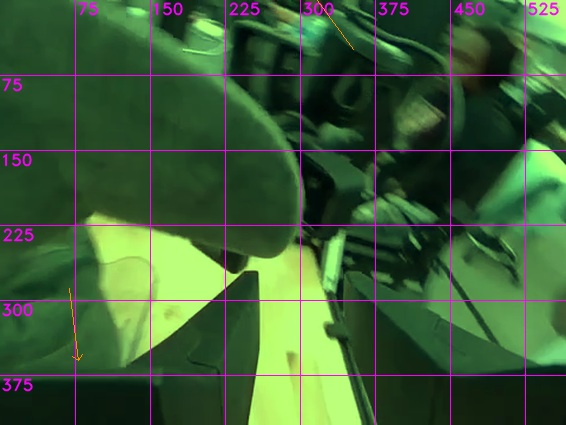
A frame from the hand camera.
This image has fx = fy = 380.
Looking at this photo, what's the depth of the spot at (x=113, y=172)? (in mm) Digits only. 116
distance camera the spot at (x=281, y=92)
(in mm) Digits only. 250
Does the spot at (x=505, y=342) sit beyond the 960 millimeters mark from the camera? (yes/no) Yes.
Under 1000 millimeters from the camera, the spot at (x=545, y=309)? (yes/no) No.
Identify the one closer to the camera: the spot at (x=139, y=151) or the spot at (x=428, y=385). spot at (x=428, y=385)
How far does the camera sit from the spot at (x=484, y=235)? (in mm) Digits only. 3285
